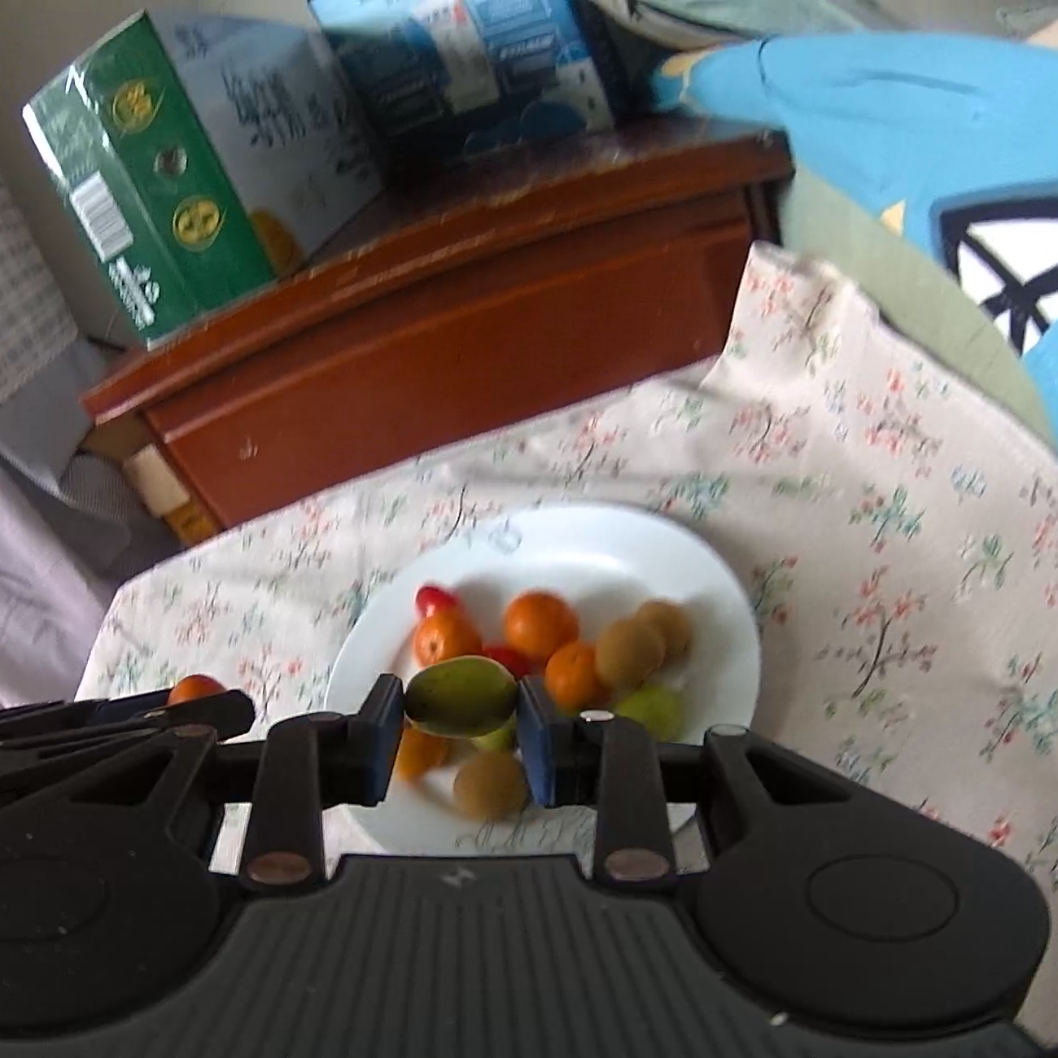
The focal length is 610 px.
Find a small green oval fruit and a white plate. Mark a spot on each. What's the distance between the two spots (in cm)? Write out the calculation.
Small green oval fruit: at (462, 696), depth ≈ 13.7 cm
White plate: at (611, 560), depth ≈ 29.8 cm
Gap in the image plane ≈ 8.1 cm
Depth gap = 29.8 - 13.7 = 16.1 cm
Straight-line distance = √(gap in the image plane² + depth gap²) = √(8.1² + 16.1²) = 18.0 cm
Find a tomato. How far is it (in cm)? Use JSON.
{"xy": [430, 596], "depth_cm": 30.8}
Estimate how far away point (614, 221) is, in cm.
30.8
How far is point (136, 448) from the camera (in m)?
0.597
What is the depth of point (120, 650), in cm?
42.1
